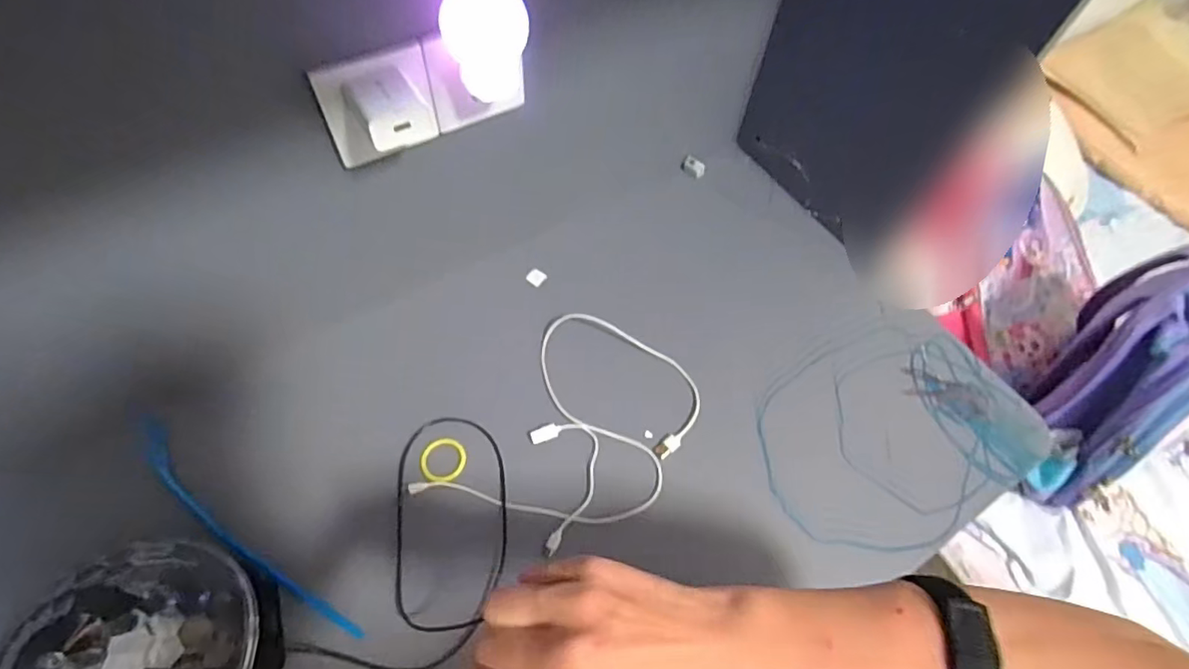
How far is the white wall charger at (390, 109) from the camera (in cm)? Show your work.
Opposite edges: (369, 71), (412, 146)
True size ≈ 6.4 cm
Size in pixels = √((412 - 369)² + (146 - 71)²) = 86 px
Focal length ≈ 570 px
Distance = focal length · true size / size in pixels = 570 · 6.4 / 86 = 42.4 cm
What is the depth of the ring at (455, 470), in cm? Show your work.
Opposite edges: (419, 459), (467, 459)
True size ≈ 4.8 cm
Size in pixels = 467 - 419 = 48 px
Distance = focal length · true size / size in pixels = 570 · 4.8 / 48 = 57.0 cm
